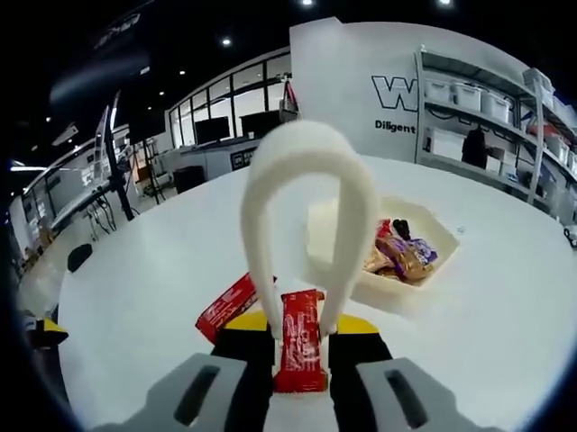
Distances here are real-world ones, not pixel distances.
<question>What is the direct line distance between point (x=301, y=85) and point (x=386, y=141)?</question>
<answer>Looks like 134.5 cm.</answer>
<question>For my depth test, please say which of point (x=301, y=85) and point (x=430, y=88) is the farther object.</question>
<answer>I'd go with point (x=301, y=85).</answer>
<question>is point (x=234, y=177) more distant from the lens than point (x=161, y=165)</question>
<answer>no</answer>
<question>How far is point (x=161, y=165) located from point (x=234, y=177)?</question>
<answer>That's roughly 443.2 cm.</answer>
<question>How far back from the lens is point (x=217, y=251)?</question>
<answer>About 25.4 cm.</answer>
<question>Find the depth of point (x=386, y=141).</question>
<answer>Around 196.9 cm.</answer>
